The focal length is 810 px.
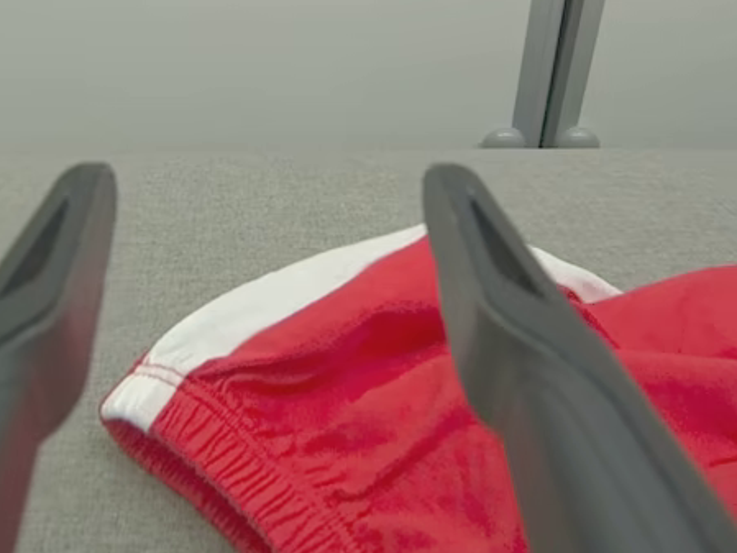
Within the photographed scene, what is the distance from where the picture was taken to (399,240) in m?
0.278

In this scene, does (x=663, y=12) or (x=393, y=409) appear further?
(x=663, y=12)

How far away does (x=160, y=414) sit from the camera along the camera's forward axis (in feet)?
0.770

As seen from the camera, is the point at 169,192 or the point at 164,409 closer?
the point at 164,409

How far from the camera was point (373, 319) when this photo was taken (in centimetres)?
25.1

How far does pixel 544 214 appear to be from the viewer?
402 mm

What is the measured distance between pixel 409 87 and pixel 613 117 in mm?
202

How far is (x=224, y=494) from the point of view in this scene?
0.726ft

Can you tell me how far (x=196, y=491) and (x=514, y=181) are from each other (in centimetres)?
25.9

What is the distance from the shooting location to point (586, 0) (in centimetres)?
71.2

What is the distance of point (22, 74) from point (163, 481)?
1.872 ft

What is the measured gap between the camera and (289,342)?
0.799ft

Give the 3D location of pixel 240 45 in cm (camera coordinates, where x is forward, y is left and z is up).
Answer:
(70.1, 11.4, 20.9)

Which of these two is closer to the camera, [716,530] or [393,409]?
[716,530]

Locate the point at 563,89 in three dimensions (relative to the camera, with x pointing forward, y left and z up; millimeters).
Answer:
(767, -186, 179)

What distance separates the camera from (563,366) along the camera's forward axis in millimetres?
79

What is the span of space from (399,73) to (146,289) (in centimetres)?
46.0
